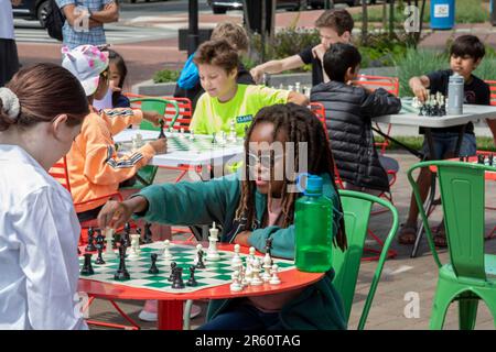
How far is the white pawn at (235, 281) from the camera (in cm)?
389.5
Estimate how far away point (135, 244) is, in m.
4.46
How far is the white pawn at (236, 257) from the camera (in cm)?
423.6
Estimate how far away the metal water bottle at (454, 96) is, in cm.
860.2
